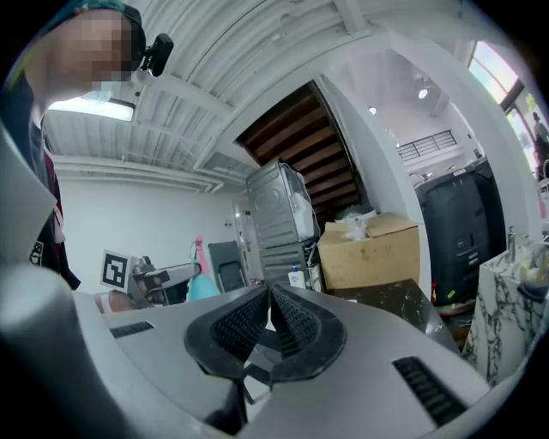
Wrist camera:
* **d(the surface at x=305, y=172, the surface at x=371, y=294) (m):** 2.03
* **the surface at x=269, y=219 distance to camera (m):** 1.25
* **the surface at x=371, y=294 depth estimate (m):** 0.48
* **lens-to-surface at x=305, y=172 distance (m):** 2.15
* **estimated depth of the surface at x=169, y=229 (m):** 1.86
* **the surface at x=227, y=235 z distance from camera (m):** 2.67
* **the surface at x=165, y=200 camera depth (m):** 1.90
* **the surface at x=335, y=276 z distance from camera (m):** 0.67
